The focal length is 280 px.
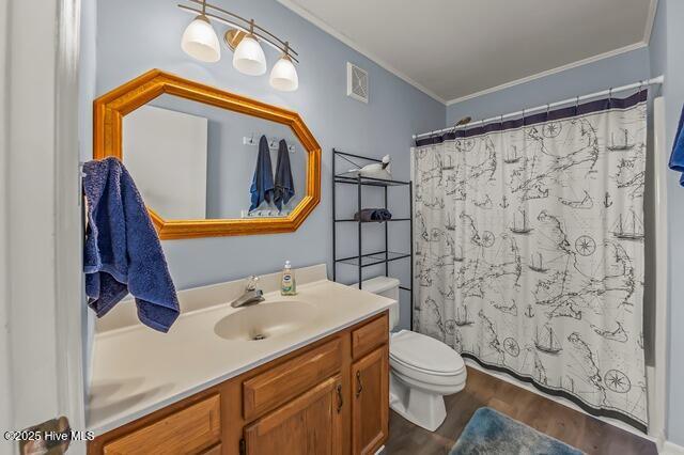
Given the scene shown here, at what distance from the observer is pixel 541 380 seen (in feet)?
6.15

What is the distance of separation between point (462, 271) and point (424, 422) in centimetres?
107

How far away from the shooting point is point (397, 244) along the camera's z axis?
91.4 inches

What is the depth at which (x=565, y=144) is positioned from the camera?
5.72 ft

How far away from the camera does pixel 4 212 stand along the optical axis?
287mm

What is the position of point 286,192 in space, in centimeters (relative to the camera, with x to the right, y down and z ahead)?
(-31, -20, 156)

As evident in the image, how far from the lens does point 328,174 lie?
1754 mm

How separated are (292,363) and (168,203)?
2.74 ft

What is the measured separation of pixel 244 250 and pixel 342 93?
1203 mm

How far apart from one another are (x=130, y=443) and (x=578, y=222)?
7.49 feet

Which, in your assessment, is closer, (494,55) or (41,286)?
(41,286)

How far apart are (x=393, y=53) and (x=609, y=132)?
4.67ft

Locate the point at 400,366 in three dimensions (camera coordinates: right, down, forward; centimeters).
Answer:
(34, 82, 162)

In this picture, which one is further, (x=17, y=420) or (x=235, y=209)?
(x=235, y=209)

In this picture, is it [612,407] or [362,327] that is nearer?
[362,327]

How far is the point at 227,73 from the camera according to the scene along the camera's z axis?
131 cm

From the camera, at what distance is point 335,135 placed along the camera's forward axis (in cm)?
180

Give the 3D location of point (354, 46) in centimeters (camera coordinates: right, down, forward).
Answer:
(8, -123, 188)

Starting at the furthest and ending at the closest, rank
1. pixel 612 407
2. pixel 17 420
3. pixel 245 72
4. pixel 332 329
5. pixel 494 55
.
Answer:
1. pixel 494 55
2. pixel 612 407
3. pixel 245 72
4. pixel 332 329
5. pixel 17 420

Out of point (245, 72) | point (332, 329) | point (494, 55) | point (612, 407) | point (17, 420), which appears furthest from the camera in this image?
point (494, 55)

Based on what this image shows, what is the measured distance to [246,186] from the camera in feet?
4.61

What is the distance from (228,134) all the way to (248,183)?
0.82 ft

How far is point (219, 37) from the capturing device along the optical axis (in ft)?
4.26
